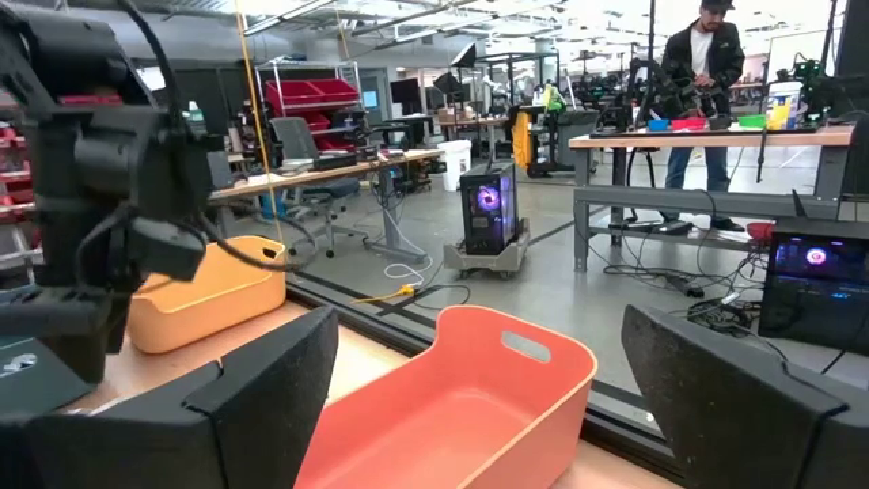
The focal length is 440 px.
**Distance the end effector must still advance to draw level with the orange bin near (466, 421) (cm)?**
approximately 18.3 centimeters

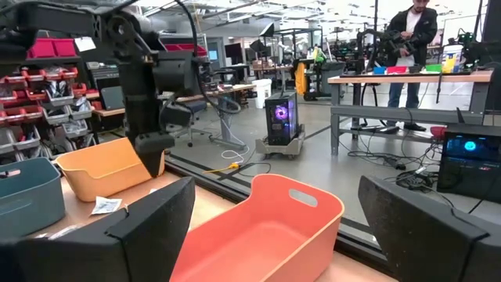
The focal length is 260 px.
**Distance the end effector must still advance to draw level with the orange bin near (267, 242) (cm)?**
approximately 18.2 centimeters

